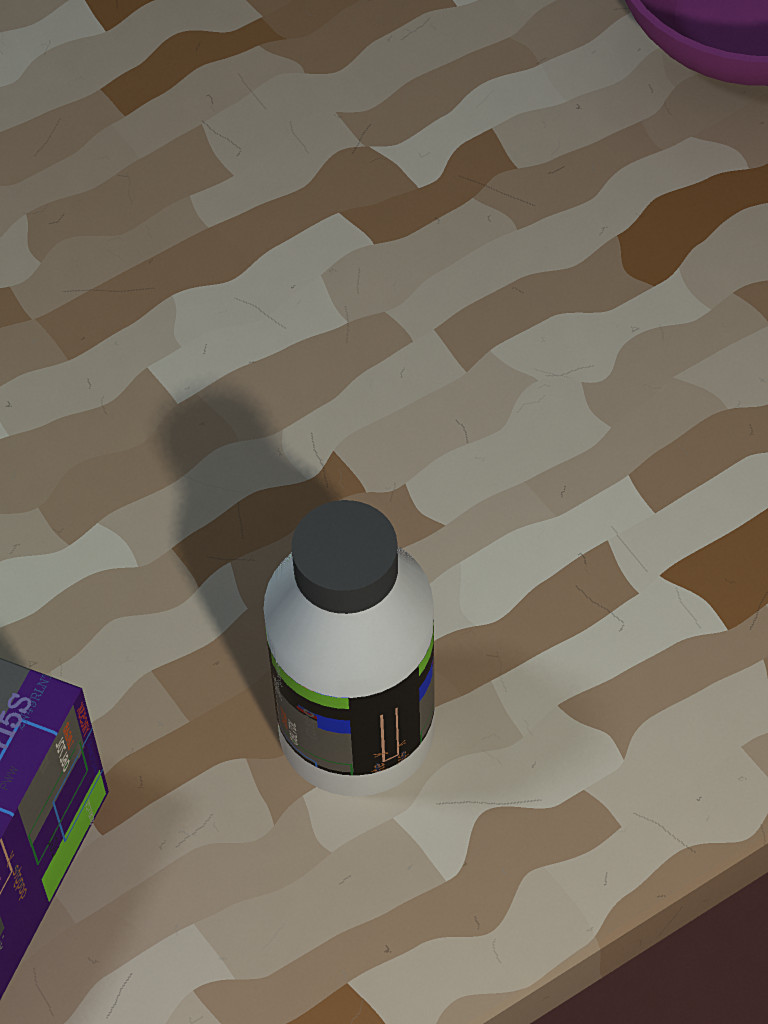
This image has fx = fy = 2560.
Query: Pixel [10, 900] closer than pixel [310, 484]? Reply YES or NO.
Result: YES.
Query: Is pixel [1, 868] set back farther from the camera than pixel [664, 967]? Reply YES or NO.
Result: NO.
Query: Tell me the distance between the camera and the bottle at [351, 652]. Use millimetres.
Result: 736 millimeters.
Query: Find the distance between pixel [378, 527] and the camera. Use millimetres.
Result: 727 millimeters.
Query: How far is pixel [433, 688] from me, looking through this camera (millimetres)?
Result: 789 millimeters.
